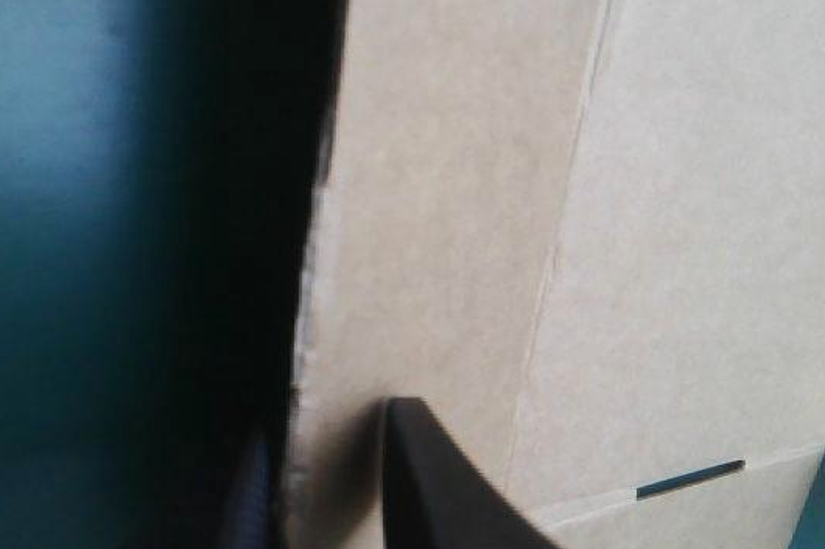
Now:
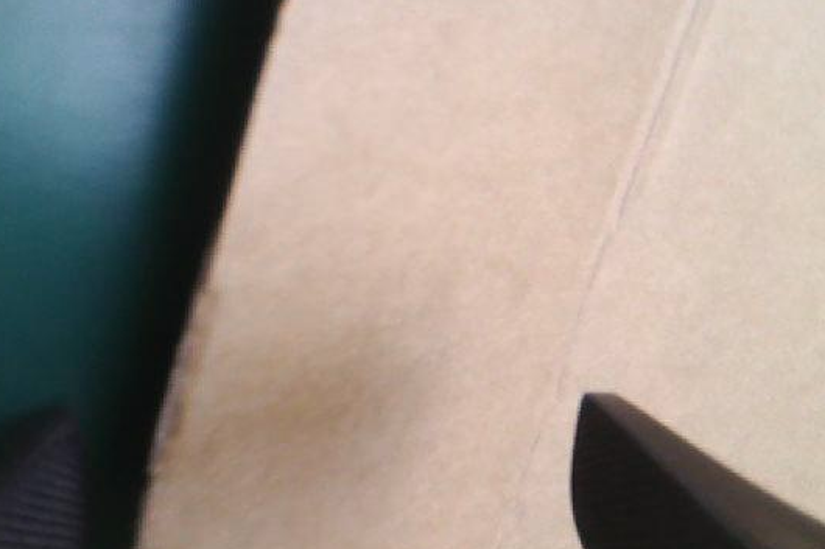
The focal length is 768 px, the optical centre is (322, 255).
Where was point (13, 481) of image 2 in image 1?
on the gripper
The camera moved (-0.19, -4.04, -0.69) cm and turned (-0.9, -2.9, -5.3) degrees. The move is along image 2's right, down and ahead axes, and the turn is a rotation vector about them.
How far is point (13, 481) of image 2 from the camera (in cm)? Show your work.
In image 1: it moves with the camera, so can't triangulate
Depth by eye ≈ 9.4 cm
